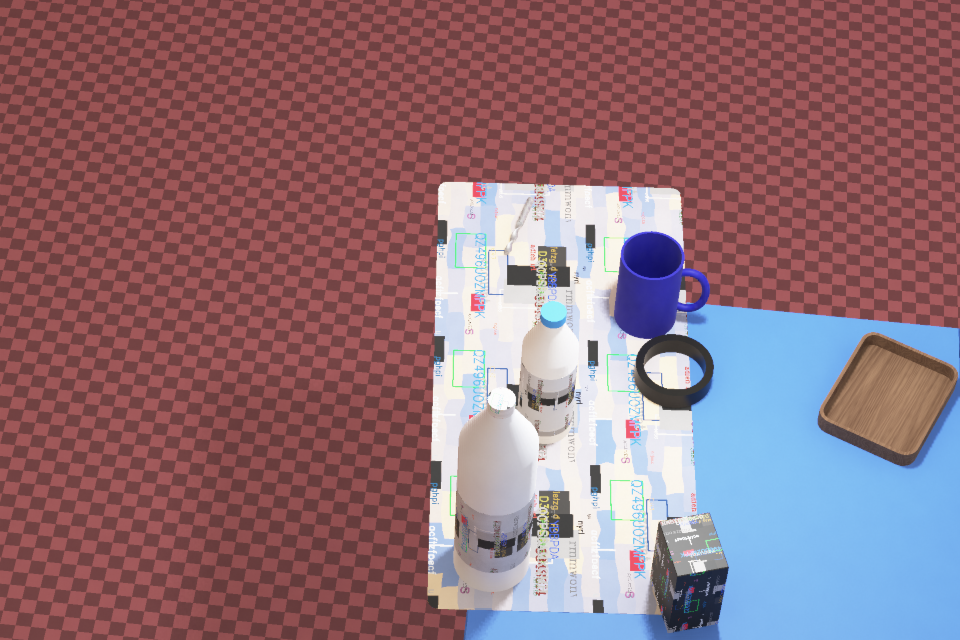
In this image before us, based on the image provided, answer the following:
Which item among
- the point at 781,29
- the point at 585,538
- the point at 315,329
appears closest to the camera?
the point at 585,538

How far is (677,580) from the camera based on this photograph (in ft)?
9.408

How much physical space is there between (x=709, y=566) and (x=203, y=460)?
5.057 ft

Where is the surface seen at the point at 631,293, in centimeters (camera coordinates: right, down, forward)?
(18.5, -3.2, 316.4)

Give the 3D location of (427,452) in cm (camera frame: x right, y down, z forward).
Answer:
(-8.6, 21.8, 426.5)

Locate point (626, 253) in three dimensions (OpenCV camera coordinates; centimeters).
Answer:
(18.0, -8.2, 318.3)

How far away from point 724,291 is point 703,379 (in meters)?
1.360

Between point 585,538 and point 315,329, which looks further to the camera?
point 315,329

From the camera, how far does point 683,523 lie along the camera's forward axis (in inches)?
114.38

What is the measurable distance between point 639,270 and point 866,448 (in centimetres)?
36.0

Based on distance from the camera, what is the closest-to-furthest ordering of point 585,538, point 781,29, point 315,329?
point 585,538 → point 315,329 → point 781,29

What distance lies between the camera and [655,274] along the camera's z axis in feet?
10.618

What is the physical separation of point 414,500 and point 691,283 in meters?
0.665

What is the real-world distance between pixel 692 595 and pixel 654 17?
2200 millimetres

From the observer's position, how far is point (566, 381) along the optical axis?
9.937ft

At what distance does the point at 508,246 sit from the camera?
329.8 cm

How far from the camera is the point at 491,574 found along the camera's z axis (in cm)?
295.3

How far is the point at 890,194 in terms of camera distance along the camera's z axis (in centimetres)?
465.2

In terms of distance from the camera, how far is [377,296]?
14.657 feet

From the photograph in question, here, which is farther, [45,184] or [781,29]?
[781,29]

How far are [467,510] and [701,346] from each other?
1.500 ft

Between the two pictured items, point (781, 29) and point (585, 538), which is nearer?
point (585, 538)

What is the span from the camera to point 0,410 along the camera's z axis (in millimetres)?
4291
